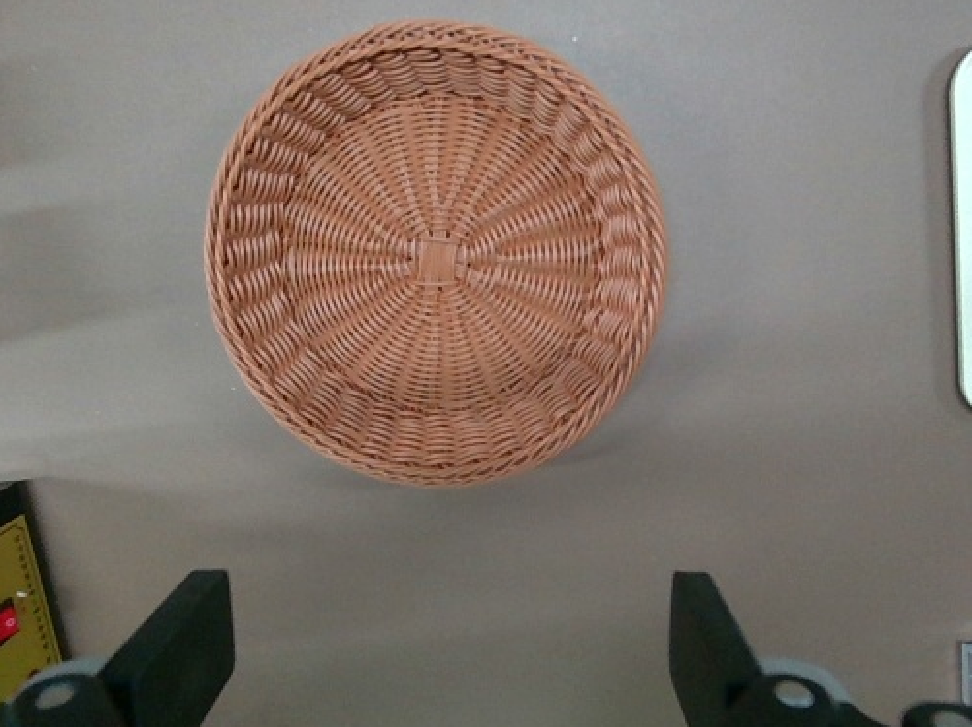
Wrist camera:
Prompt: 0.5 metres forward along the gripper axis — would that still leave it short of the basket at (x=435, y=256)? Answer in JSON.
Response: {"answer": false}

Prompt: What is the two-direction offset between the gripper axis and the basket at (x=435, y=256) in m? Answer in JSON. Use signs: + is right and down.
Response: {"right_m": -0.039, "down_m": -0.052}

